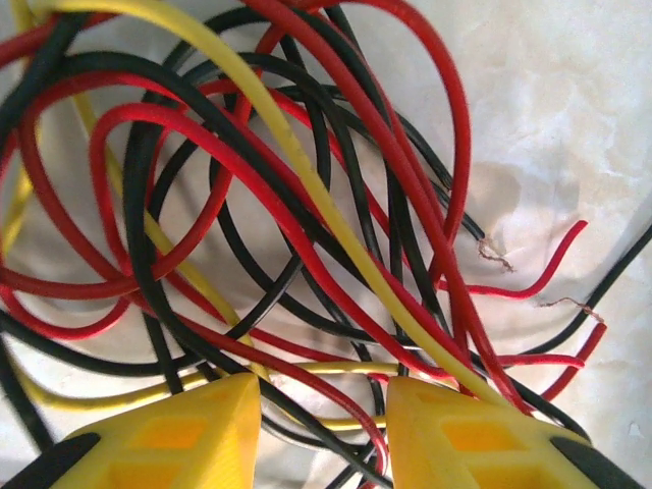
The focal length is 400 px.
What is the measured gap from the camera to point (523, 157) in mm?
130

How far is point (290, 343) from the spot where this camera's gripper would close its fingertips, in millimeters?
23

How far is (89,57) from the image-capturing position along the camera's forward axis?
69 millimetres

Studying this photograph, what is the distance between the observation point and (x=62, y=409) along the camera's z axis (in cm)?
9.4

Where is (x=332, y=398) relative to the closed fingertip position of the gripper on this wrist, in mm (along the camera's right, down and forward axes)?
(3, 5, 10)

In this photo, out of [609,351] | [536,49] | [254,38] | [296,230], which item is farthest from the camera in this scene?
[609,351]

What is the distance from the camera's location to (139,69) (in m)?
0.069

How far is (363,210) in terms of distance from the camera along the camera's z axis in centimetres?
10.0

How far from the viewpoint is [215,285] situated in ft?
0.349

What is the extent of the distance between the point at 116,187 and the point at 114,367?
0.138 ft

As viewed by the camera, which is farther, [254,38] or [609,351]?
[609,351]

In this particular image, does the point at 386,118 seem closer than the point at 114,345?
Yes

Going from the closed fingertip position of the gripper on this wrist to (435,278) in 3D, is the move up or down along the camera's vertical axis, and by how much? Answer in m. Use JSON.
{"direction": "up", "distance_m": 0.027}

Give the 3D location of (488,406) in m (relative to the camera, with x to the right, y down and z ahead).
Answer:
(0.031, 0.029, 0.073)

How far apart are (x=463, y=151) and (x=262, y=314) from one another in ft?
0.187

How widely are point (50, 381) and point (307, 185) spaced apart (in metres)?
0.085

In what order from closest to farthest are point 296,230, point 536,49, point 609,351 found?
point 296,230, point 536,49, point 609,351

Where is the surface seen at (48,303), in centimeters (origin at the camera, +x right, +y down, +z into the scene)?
(-6.4, 1.3, 9.4)

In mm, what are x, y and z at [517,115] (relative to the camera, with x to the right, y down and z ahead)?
(62, -42, 125)

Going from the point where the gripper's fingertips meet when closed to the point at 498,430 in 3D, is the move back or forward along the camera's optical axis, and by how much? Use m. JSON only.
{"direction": "back", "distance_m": 0.026}

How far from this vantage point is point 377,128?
0.072 m

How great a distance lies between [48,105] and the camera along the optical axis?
7.3 cm

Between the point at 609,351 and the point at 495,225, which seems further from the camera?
the point at 609,351

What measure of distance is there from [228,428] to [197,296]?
41 mm

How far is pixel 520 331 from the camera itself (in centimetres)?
14.9

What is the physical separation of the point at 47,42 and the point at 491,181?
119 millimetres

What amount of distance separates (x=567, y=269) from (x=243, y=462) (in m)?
0.135
